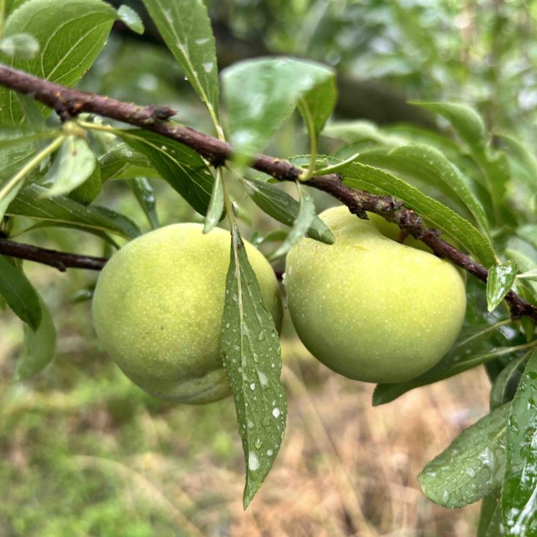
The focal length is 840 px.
Operator: Does the fruit on branch at column 173, row 309 fit in 8.3 cm of space side to side? Answer yes or no.
Robot: Yes
Operator: Can u tell how long the green leaf at column 252, row 367 is
In centimetres, please. Tell me briefly.
Robot: Best guess, 7.2 cm.
